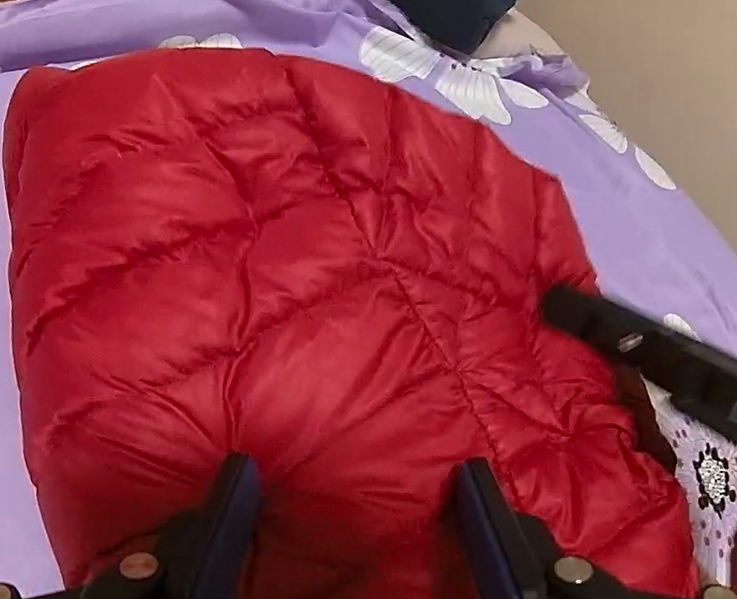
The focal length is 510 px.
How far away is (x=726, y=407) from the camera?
12.7 cm

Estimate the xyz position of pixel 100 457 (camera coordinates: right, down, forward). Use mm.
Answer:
(-69, 39, 115)

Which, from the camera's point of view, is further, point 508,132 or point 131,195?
point 508,132

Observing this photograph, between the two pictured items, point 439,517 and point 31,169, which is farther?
point 31,169

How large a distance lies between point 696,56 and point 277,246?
1.068 m

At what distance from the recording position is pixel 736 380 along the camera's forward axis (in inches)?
4.87

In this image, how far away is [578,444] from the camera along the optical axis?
143 millimetres

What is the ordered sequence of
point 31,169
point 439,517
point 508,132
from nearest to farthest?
point 439,517 → point 31,169 → point 508,132

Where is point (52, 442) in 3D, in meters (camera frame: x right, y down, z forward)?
(-0.088, 0.038, 0.119)

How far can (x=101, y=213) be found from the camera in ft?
0.473

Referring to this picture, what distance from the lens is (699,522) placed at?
25.0 centimetres

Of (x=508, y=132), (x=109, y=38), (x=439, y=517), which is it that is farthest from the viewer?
(x=508, y=132)

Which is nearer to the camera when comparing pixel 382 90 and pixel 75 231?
pixel 75 231

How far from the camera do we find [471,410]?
134 mm

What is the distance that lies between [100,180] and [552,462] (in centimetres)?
16.4

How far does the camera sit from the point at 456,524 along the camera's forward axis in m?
0.111

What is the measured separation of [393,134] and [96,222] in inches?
4.20

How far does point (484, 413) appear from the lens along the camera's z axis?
0.138 metres

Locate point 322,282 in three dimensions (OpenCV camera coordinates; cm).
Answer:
(-1.3, -0.5, 14.6)

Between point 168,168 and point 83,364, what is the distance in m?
0.067

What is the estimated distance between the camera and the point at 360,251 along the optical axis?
155mm

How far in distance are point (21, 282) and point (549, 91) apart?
0.575m

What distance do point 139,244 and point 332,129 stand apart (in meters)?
0.077
